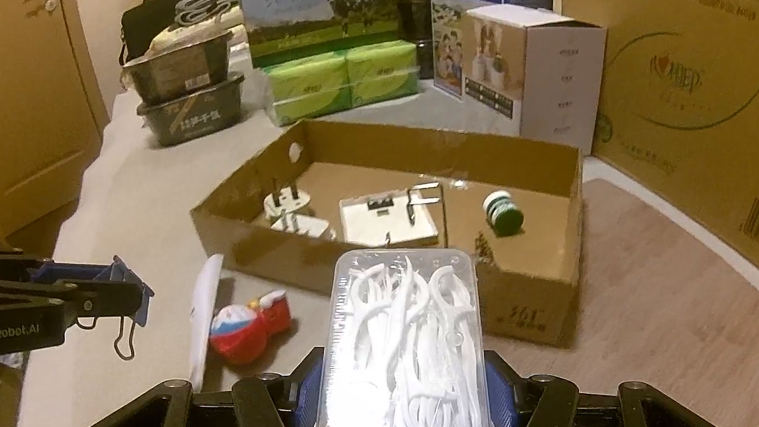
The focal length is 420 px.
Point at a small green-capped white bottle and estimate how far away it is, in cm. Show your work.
Position in the image: (503, 213)
Opposite edges: (488, 194), (516, 235)
Size in pixels = √((516 - 488)² + (235 - 194)²) = 50 px
True size ≈ 4.8 cm
Distance from the camera = focal length · true size / size in pixels = 420 · 4.8 / 50 = 40.3 cm
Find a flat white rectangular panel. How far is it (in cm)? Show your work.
Position in the image: (389, 220)
Opposite edges: (341, 225), (430, 213)
Size in pixels = √((430 - 341)² + (225 - 213)²) = 90 px
True size ≈ 9.1 cm
Distance from the camera = focal length · true size / size in pixels = 420 · 9.1 / 90 = 42.5 cm
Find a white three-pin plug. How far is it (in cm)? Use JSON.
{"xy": [287, 206], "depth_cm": 42.8}
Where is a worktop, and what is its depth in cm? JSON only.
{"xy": [141, 184], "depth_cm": 55.7}
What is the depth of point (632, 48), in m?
0.396
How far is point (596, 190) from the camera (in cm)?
45.9
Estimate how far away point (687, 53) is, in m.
0.332
